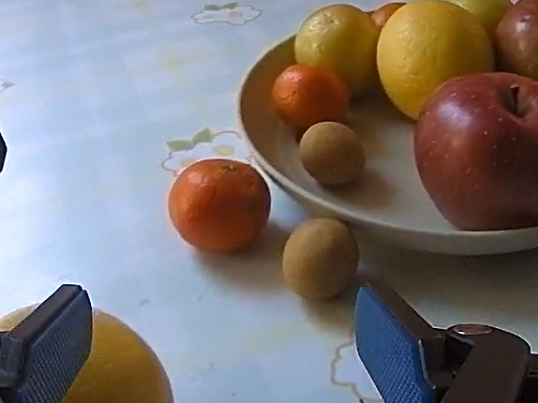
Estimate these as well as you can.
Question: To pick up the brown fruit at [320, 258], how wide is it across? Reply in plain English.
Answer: It's about 1.1 inches across.

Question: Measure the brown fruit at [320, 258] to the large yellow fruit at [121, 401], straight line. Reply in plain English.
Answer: I'd say 3.7 inches.

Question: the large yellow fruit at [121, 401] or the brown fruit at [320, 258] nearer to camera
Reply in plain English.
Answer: The closer one is the large yellow fruit.

